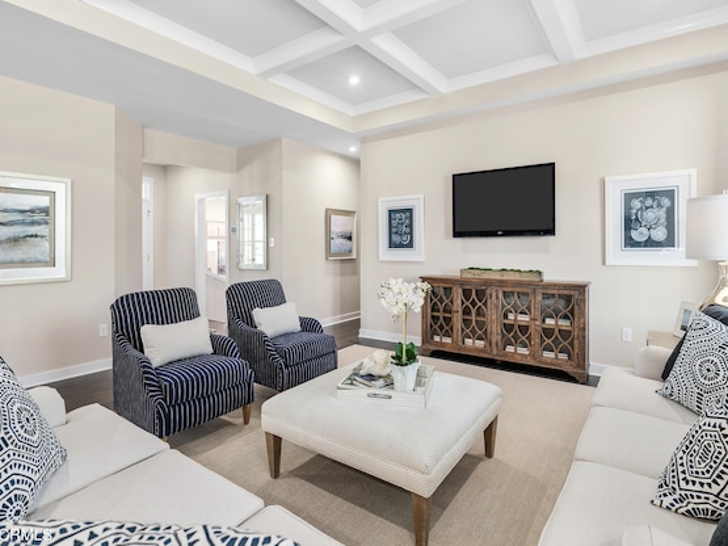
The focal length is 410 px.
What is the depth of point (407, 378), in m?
2.06
